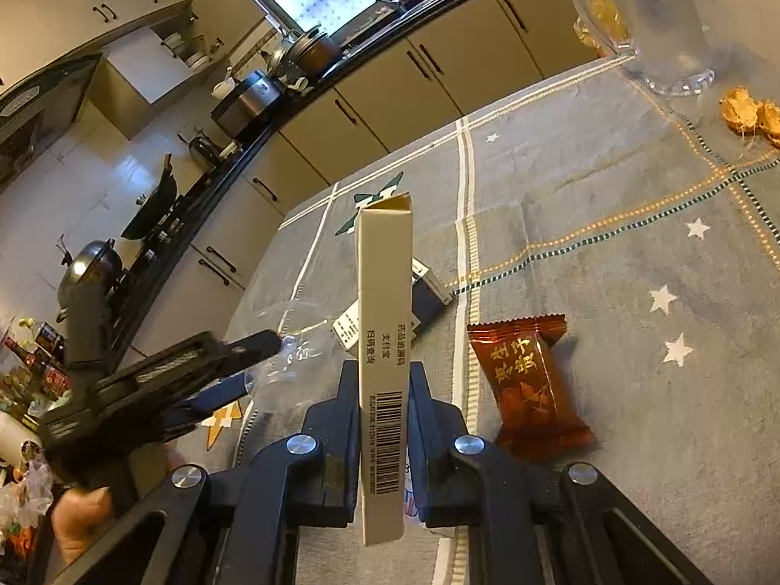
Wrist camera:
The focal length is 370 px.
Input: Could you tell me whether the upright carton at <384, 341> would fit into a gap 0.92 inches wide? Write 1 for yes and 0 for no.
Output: 1
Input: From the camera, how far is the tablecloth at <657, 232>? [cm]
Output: 17.6 centimetres
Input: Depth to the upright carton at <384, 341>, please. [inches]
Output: 3.4 inches
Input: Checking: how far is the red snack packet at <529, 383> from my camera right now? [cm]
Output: 14.9 centimetres
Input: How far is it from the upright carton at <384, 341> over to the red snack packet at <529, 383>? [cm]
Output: 9.6 centimetres
